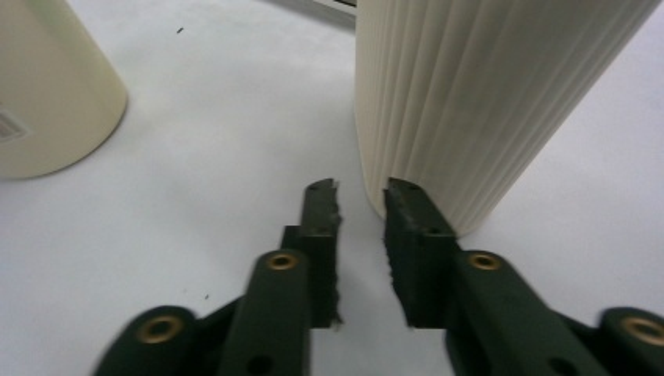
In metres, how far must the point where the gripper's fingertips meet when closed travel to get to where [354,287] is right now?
0.04

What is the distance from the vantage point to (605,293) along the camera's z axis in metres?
0.13

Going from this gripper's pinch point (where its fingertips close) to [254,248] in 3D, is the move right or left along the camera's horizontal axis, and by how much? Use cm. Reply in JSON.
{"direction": "left", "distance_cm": 4.1}

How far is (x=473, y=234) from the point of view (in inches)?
5.54

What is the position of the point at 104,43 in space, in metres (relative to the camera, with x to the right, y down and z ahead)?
(-0.145, -0.092, 0.216)

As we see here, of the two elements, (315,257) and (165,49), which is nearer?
(315,257)

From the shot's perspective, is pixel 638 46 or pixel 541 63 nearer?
pixel 541 63

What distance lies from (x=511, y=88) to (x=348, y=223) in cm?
8.4

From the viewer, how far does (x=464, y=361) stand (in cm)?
6.6

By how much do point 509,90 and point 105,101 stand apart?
0.18 meters

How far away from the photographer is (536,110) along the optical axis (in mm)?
85

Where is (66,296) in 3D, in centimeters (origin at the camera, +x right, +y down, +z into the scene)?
(-10.4, 4.3, 13.3)

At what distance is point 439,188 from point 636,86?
0.548ft

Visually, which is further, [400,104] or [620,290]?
[620,290]

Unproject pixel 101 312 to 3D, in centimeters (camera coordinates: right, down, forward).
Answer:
(-8.8, 4.8, 12.9)

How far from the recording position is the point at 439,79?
7.1cm

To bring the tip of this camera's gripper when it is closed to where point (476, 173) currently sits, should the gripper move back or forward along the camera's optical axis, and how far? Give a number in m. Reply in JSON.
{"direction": "back", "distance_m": 0.022}

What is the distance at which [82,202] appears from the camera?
0.15 metres

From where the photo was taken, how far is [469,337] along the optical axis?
6.4 cm

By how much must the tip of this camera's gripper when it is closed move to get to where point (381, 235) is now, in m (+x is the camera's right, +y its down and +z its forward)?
(0.012, 0.014, 0.030)

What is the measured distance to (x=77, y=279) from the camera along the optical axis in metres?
0.14

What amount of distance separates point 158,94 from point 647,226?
0.24 m

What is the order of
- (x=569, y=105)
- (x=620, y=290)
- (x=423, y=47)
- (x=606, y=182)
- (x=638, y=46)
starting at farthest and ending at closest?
(x=638, y=46) → (x=606, y=182) → (x=620, y=290) → (x=569, y=105) → (x=423, y=47)

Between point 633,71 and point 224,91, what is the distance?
0.23 meters

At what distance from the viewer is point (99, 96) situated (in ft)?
0.53

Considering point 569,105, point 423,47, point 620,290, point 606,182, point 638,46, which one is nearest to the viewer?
point 423,47

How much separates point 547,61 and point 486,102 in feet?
0.05
